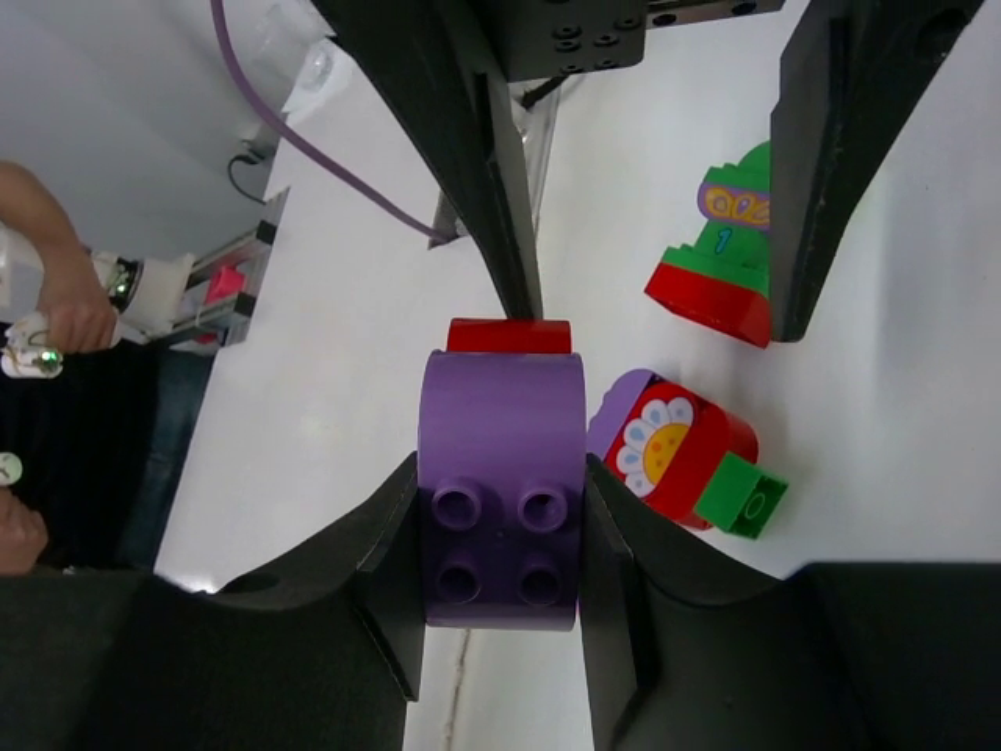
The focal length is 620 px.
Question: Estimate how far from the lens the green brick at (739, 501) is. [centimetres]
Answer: 26.5 centimetres

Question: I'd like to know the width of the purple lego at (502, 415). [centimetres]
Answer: 3.0 centimetres

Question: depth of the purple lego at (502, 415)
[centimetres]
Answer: 11.8 centimetres

